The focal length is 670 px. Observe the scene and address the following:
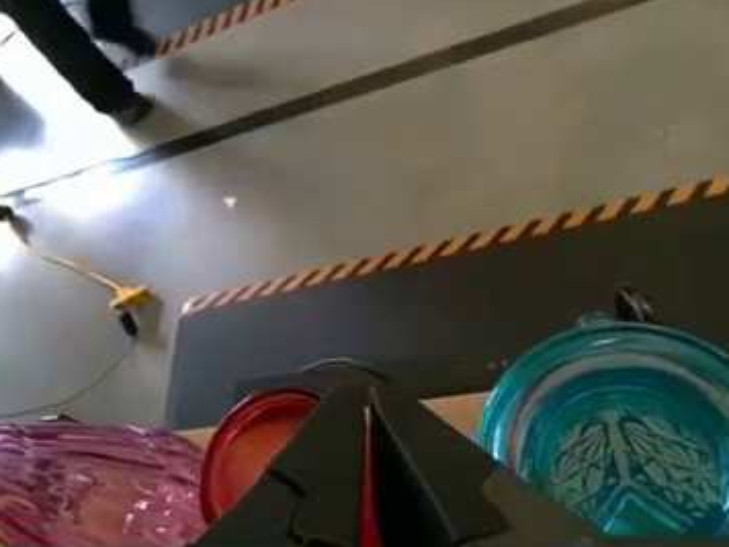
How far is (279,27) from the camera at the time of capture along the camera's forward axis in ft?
7.102

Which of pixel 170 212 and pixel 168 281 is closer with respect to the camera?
pixel 168 281

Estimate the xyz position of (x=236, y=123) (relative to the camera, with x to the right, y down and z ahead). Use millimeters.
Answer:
(-394, -456, 2016)

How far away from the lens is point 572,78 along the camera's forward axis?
1624 mm

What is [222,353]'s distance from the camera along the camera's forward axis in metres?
1.586

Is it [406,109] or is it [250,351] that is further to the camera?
[406,109]

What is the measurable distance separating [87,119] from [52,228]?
47.2 cm

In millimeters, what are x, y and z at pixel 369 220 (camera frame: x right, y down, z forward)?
(9, -129, 1636)

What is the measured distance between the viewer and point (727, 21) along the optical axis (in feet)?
5.065

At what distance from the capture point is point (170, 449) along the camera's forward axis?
243 mm

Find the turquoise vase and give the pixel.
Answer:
(637, 431)

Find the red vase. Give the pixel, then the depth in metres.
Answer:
(244, 439), 0.164 metres

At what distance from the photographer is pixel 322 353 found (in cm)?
147.0

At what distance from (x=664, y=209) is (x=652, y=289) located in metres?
0.180

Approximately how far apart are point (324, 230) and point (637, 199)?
0.708 m

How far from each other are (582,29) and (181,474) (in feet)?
5.582

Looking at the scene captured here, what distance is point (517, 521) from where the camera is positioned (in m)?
0.063

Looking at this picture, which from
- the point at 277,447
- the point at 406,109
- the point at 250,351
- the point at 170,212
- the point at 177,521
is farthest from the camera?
the point at 170,212

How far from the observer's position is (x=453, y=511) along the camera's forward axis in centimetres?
6.5
